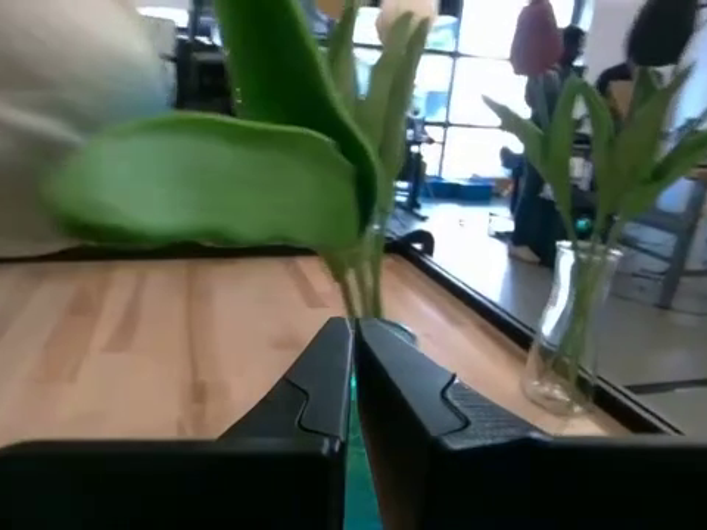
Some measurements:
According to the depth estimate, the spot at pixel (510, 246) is 384.8 cm from the camera.
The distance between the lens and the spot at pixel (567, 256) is 40.8 cm.
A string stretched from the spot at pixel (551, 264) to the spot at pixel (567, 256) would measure 337.8 cm.
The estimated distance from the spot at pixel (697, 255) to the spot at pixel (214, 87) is 356.5 cm.
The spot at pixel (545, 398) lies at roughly 43.3 cm from the camera.
